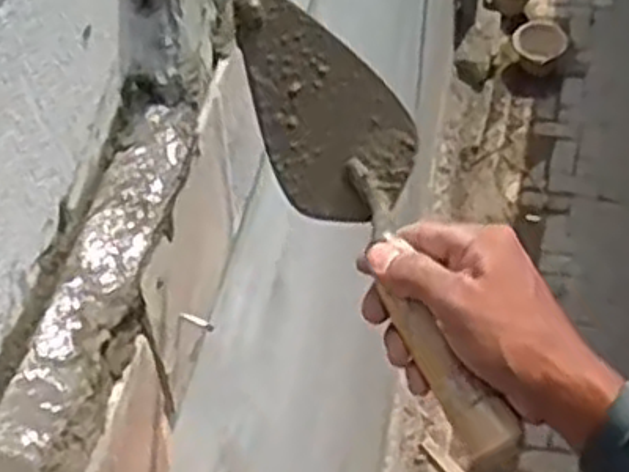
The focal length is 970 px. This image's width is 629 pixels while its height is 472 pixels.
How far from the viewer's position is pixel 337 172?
59.8 cm

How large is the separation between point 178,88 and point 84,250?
0.474ft

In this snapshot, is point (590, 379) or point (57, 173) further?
point (57, 173)

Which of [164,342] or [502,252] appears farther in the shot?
[164,342]

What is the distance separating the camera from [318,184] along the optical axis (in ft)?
1.976

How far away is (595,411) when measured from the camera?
1.540 feet

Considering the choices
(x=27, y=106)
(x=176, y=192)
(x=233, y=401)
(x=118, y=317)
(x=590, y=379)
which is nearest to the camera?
(x=590, y=379)

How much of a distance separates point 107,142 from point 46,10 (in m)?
0.121

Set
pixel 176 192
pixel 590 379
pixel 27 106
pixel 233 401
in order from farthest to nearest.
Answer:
pixel 233 401
pixel 176 192
pixel 27 106
pixel 590 379

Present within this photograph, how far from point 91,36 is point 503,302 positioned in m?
0.294

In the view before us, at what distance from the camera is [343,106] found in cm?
59.2

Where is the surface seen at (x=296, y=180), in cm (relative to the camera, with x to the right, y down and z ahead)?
(-1.1, -3.5, 60.5)

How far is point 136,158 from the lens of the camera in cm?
64.9

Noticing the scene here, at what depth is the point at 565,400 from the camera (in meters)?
0.474

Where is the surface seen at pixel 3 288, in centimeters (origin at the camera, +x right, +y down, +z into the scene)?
(-16.3, 2.7, 52.2)

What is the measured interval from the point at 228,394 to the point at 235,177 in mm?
238

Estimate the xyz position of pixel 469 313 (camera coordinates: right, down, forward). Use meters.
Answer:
(0.077, 0.038, 0.480)

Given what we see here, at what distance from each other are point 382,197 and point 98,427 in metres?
0.211

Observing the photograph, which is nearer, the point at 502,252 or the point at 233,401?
the point at 502,252

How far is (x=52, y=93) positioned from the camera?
21.46 inches

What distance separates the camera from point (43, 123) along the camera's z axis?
542 millimetres

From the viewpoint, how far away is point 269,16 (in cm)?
59.5

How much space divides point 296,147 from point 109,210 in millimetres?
127
